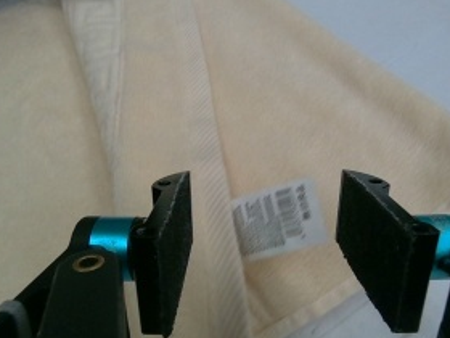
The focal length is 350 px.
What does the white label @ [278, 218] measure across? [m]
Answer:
Roughly 0.044 m
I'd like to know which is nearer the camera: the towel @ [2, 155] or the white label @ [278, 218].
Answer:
The white label
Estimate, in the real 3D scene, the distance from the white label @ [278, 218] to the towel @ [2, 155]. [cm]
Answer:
Roughly 17.8 cm
